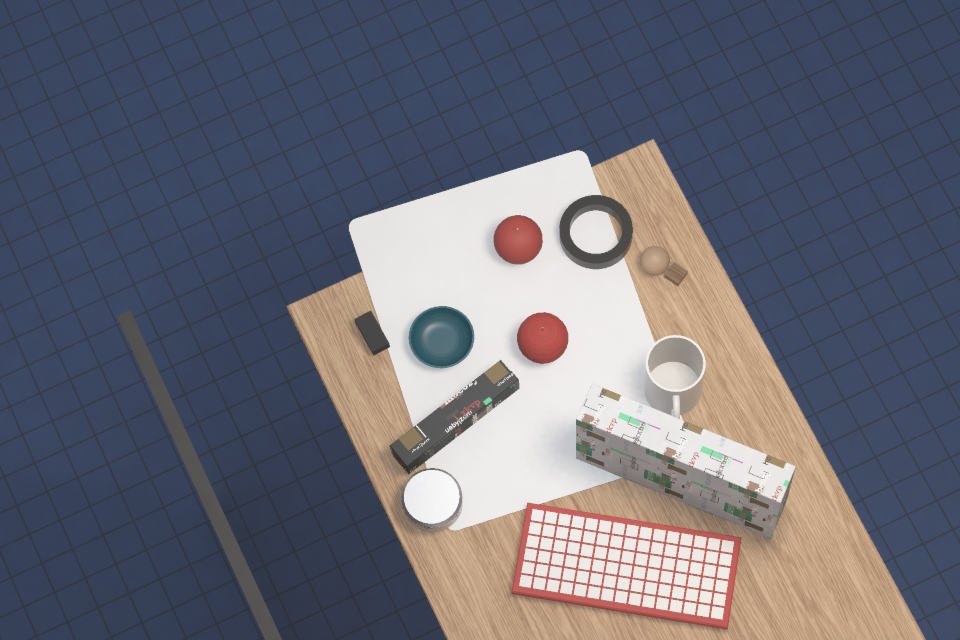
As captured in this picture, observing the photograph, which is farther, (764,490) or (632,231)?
(632,231)

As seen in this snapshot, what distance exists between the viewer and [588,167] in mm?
4000

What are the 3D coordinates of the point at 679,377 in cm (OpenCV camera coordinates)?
(28.2, 8.1, 388.5)

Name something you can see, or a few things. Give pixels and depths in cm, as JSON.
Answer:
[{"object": "block", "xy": [372, 333], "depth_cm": 390.7}, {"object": "ball", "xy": [654, 260], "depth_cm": 390.7}]

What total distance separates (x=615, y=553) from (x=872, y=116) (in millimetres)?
1316

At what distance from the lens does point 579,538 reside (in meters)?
3.80

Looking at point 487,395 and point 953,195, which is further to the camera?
point 953,195

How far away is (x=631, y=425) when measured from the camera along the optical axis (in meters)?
3.67

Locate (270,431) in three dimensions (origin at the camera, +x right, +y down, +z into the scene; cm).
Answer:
(-35.5, 18.9, 464.5)

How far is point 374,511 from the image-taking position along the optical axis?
180.82 inches

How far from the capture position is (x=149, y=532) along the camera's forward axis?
4593 millimetres

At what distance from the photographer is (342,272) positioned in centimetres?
473.6

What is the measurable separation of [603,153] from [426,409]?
3.417 feet

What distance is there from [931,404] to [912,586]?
0.32 m

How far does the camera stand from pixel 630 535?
3798mm

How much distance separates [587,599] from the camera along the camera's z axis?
3773 millimetres

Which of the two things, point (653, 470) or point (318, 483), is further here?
point (318, 483)

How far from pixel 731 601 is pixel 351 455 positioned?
103.9cm
